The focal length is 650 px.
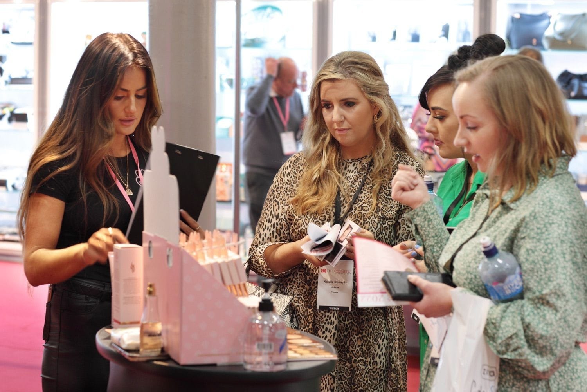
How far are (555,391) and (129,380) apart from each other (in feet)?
3.45

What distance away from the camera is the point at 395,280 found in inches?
66.9

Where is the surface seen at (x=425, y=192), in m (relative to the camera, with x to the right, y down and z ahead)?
(0.42, -0.01, 2.07)

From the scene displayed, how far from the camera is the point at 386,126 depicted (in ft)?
8.61

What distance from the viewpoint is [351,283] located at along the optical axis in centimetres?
246

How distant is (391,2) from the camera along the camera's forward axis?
239 inches

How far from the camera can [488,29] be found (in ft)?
19.1

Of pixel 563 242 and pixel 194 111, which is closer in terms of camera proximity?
pixel 563 242

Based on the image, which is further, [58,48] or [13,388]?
[58,48]

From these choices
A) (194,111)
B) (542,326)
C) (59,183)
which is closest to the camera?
(542,326)

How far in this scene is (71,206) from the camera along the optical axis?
217 cm

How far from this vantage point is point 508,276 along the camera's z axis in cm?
153

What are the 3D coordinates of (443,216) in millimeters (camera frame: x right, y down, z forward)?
(578, 78, 2506)

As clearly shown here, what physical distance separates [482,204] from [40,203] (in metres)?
1.39

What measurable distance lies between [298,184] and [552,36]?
13.8ft

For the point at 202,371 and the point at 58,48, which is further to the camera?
the point at 58,48

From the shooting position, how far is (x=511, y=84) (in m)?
1.60

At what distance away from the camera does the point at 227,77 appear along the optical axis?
21.0 ft

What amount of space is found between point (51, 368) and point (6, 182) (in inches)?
226

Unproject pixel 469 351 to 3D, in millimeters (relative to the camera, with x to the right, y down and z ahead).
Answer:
(435, 384, 1604)

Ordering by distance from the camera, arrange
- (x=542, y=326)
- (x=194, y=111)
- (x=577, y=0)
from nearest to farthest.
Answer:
1. (x=542, y=326)
2. (x=194, y=111)
3. (x=577, y=0)

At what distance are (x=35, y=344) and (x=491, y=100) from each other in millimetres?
4108

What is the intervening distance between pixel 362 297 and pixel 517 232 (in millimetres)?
436
